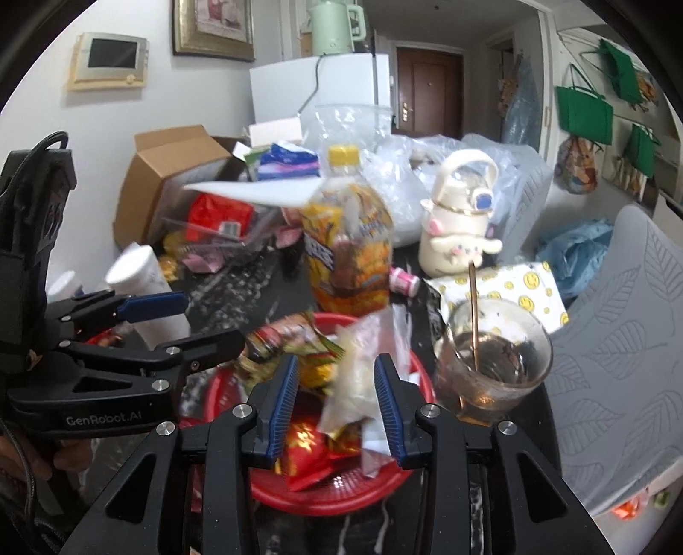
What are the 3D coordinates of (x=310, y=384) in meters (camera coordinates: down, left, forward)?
(0.073, 0.021, 0.199)

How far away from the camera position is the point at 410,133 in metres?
3.04

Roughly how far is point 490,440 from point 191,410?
0.27 meters

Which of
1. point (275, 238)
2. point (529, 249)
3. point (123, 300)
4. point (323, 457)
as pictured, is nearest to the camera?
point (123, 300)

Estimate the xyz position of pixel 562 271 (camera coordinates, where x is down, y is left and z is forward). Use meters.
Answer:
(-0.105, -1.189, 0.999)

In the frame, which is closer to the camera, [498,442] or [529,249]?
[498,442]

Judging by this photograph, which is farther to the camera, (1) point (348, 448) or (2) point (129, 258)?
(2) point (129, 258)

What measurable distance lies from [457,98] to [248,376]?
3925 millimetres

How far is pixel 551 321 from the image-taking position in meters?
0.24

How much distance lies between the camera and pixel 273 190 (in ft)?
1.27

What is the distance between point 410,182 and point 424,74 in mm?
3580

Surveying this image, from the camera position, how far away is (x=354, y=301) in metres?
0.28

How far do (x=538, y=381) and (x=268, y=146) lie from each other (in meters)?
0.64

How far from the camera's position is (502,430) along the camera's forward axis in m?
0.06

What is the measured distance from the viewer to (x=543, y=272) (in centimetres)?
25.7

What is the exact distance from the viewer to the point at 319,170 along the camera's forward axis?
485mm

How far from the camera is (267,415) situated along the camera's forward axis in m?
0.08

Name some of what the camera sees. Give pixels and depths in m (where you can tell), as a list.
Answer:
- grey leaf-patterned mat (619,342)
- cream cartoon-shaped flask (459,222): 0.296 m
- glass (491,363)
- brown door (429,90): 2.576 m
- white fridge (320,86): 0.688 m
